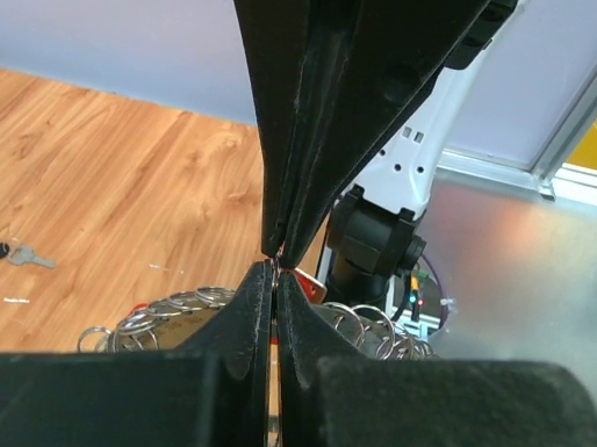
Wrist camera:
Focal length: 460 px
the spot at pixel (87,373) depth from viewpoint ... 0.033 meters
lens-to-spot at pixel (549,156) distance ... 0.686 meters
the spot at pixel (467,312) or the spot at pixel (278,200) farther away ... the spot at pixel (467,312)
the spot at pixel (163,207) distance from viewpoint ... 0.567 meters
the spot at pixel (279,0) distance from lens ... 0.085 meters
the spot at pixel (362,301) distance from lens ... 0.490 meters
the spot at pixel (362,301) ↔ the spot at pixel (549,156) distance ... 0.406 meters
